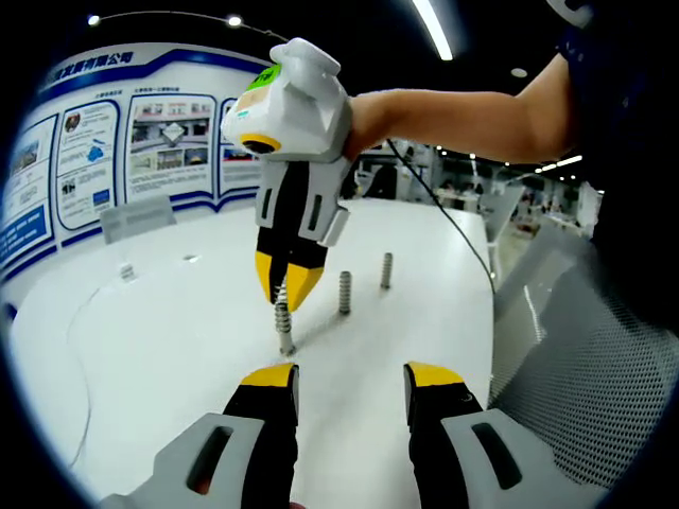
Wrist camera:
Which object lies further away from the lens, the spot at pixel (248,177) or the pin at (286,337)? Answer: The spot at pixel (248,177)
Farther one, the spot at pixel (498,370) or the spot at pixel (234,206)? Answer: The spot at pixel (234,206)
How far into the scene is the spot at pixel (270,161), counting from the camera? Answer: About 17.1 cm
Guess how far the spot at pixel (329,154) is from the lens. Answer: About 13.8 cm
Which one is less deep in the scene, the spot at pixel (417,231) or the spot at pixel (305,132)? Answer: The spot at pixel (305,132)
